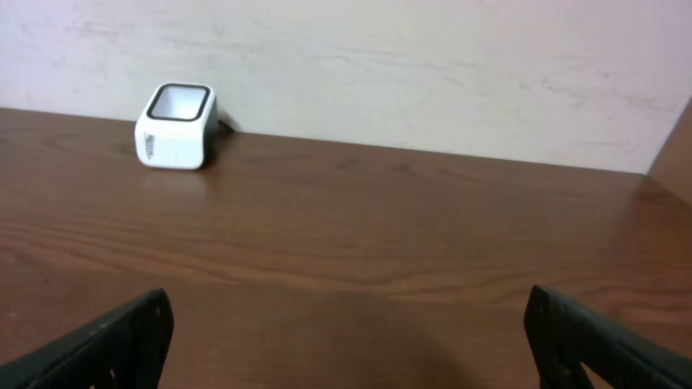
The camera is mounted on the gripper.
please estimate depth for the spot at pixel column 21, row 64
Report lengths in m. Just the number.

0.559

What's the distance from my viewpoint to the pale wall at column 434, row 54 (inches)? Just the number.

20.9

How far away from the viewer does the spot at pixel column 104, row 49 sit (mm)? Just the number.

543

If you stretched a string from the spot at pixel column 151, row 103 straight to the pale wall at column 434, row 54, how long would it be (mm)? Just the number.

413

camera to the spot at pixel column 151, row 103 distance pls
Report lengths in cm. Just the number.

47.6

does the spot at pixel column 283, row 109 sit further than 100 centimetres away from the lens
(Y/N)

N

